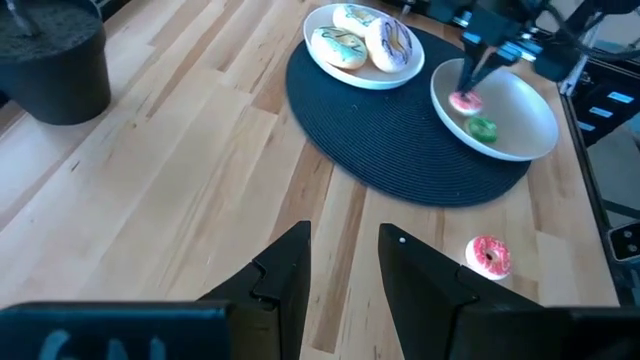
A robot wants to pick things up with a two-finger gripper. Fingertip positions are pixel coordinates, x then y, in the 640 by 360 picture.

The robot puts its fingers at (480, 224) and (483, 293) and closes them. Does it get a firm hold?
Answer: Yes

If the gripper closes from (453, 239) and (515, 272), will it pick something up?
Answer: Yes

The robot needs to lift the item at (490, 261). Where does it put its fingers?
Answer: [[465, 232], [505, 288]]

